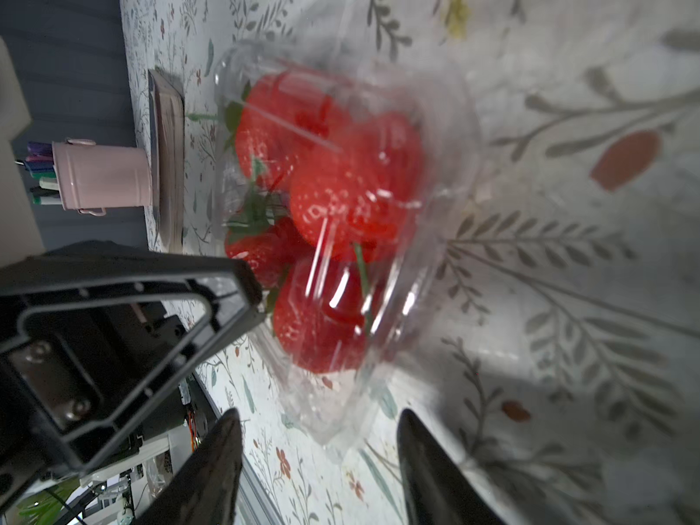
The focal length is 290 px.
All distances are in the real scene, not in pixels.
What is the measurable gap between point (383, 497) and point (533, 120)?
13.9 centimetres

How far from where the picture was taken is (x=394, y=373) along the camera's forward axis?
0.374 feet

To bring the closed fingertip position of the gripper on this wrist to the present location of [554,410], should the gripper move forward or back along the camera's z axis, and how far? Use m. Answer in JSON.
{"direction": "back", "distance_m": 0.018}

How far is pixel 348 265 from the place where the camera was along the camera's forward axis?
0.089 m

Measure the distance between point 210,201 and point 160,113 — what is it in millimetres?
102

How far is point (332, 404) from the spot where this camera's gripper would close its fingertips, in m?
0.054

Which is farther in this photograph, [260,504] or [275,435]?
[260,504]

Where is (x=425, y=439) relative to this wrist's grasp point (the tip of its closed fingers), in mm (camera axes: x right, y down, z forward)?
(29, -5, -13)

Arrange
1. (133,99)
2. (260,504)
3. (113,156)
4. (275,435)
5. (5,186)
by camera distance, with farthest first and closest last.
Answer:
(133,99) → (113,156) → (260,504) → (275,435) → (5,186)

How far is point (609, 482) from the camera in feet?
0.236

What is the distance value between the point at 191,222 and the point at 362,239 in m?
0.275

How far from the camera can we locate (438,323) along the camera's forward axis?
0.320ft

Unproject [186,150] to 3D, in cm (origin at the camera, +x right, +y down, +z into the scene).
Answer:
(-16.4, -10.4, 27.7)

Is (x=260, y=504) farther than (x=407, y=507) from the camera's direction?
Yes

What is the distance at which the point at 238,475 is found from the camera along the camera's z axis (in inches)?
2.73

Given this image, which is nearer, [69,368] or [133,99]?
[69,368]

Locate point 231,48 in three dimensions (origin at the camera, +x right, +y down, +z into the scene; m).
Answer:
(-0.075, -0.125, 0.175)

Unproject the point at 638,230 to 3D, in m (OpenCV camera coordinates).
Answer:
(0.056, -0.006, 0.063)

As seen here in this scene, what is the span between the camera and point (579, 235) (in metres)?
0.069

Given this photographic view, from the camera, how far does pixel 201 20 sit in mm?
207

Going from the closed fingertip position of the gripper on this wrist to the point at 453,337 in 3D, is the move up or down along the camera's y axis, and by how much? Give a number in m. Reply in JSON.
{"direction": "up", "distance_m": 0.028}

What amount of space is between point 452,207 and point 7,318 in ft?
0.420

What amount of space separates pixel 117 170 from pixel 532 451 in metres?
0.550

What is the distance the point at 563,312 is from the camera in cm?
7.3

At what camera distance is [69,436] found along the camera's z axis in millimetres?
80

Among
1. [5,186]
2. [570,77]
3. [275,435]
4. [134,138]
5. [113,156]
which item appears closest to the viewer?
[570,77]

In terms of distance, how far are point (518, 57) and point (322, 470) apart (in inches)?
7.24
